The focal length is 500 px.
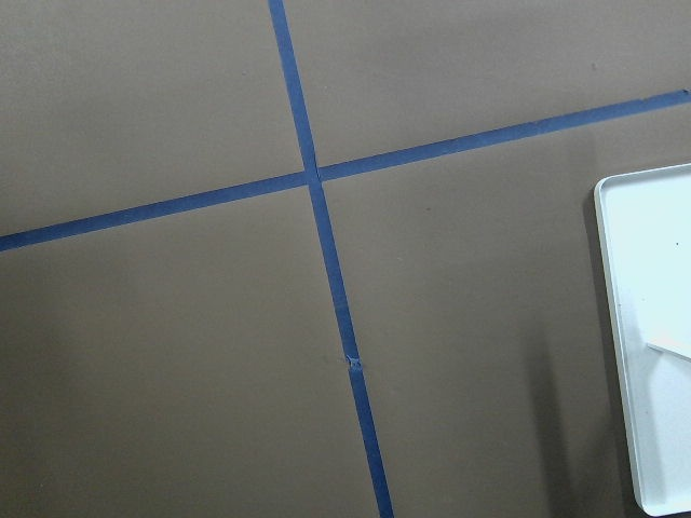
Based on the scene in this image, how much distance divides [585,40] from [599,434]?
0.274m

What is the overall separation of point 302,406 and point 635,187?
0.276m

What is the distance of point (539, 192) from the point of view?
34.7cm

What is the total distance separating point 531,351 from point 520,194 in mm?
109

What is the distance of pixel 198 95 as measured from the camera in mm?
343

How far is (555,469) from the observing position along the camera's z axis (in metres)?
0.354

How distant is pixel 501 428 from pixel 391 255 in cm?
14.5

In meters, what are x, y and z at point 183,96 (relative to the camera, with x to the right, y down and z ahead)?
(-0.111, -0.113, 0.343)

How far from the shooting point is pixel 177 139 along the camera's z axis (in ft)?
1.127

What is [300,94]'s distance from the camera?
1.126ft

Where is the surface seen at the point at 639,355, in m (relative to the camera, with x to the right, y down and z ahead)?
(0.205, 0.065, 0.350)

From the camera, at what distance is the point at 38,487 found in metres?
0.351

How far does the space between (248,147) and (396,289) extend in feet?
0.463

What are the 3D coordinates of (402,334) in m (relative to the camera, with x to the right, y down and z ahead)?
(0.039, 0.050, 0.350)

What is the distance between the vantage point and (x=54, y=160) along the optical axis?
34.3 cm

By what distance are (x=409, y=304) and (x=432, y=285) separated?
0.068 ft

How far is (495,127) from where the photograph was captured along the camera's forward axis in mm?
345

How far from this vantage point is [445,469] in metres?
0.353
